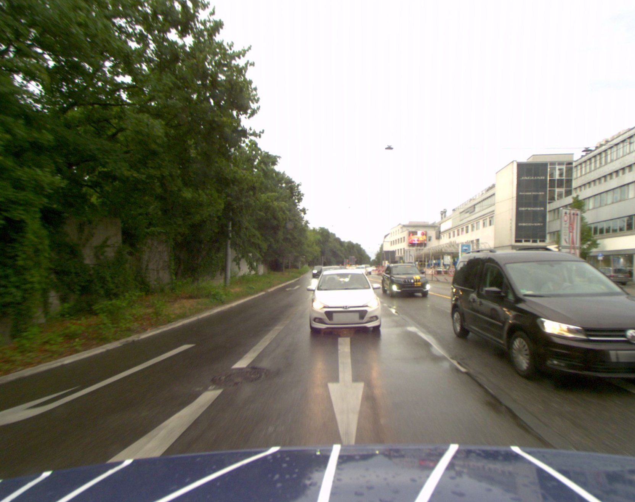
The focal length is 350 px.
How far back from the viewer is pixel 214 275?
22.6m

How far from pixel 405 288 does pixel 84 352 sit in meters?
12.1

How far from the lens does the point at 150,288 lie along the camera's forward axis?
16.3 meters

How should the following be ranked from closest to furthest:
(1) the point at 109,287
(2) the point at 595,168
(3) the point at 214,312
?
1. (1) the point at 109,287
2. (3) the point at 214,312
3. (2) the point at 595,168

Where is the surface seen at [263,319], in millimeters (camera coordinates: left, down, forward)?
(1762, 2307, 11626)

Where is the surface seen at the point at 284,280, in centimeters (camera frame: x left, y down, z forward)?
(300, 293, 3338)

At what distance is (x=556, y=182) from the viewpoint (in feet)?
179

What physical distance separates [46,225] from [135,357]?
5.24 metres

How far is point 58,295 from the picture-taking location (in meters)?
10.8

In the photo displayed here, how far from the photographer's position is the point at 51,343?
7.40 meters

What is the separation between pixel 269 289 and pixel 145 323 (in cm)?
1381

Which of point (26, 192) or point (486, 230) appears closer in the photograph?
point (26, 192)

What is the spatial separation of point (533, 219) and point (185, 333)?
60237mm

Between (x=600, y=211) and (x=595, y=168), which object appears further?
(x=595, y=168)

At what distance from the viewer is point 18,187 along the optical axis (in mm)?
6783

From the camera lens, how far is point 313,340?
8003 mm

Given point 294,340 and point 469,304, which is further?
point 294,340

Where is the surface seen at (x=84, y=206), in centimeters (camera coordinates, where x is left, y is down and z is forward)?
(665, -125, 1052)

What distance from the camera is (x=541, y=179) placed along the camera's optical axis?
180 feet

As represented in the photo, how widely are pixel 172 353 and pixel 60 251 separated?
5881mm

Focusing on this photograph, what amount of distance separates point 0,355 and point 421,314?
33.8ft

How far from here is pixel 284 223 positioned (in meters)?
32.0

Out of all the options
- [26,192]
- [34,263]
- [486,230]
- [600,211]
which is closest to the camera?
[26,192]
